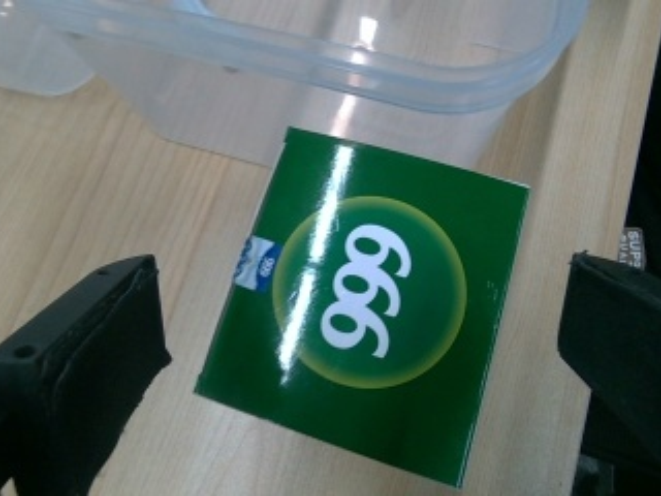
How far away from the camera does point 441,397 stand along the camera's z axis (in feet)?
0.39

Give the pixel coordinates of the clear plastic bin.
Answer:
[310, 63]

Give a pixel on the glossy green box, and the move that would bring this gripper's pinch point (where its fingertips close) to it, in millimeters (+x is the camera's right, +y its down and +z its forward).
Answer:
(362, 300), offset (3, 7, 13)

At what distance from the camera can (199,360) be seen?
201 mm

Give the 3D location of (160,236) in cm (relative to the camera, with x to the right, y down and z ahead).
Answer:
(-8.3, -0.6, 21.6)

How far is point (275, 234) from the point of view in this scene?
5.23 inches

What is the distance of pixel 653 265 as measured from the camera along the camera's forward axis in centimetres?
27.2

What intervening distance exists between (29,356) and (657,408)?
0.315 feet

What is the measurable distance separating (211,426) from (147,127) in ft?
0.50

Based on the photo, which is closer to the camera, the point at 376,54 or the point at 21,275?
the point at 376,54

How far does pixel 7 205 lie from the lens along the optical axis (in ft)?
0.74

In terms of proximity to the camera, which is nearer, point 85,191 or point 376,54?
point 376,54

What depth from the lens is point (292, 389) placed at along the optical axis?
12.2cm

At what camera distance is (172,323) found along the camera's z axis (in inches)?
8.09

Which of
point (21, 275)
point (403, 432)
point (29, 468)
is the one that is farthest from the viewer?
point (21, 275)

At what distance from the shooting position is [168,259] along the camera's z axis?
21.3 cm

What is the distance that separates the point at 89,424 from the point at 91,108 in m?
0.22

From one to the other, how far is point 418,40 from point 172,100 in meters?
0.13

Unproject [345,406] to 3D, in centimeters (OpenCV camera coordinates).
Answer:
(0.4, 4.2, 12.0)
